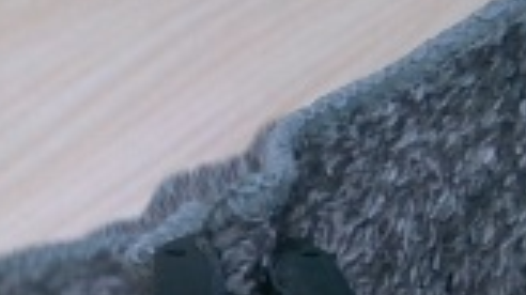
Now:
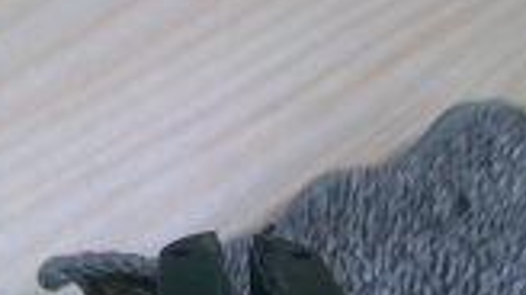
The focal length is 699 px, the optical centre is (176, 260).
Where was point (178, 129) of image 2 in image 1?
[124, 184]
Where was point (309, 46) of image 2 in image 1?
[223, 110]
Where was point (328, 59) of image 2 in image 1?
[239, 116]
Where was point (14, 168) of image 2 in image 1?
[3, 230]
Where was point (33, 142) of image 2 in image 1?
[17, 211]
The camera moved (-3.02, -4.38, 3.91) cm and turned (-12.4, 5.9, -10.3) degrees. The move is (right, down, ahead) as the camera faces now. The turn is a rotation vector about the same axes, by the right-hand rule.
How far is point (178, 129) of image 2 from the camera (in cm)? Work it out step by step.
Same point in image 1: (124, 184)
Lens distortion: small
With the camera's turn undone = (124, 184) rotated by (12.4, -5.9, 10.3) degrees = (76, 8)
Disparity in y = 8 − 129 = -121 px
Pixels from centre = 8 − 260 = -252 px
Depth = (focal length × move down − pixels from centre × move ahead) ÷ disparity = (699 × (-4.38) − (-252) × 3.91) ÷ (-121) = (-3061.62 − (-985.32)) ÷ (-121) = -2076.3 ÷ (-121) = 17.2 cm
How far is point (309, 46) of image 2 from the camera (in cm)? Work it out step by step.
Same point in image 1: (223, 110)
Lens distortion: small
With the camera's turn undone = (223, 110) rotated by (12.4, -5.9, 10.3) degrees = (194, -52)
Disparity in x = 194 − 309 = -115 px
Pixels from centre = 194 − 176 = 18 px
Depth = (focal length × move right − pixels from centre × move ahead) ÷ disparity = (699 × (-3.02) − 18 × 3.91) ÷ (-115) = (-2110.98 − 70.38) ÷ (-115) = -2181.36 ÷ (-115) = 19.0 cm
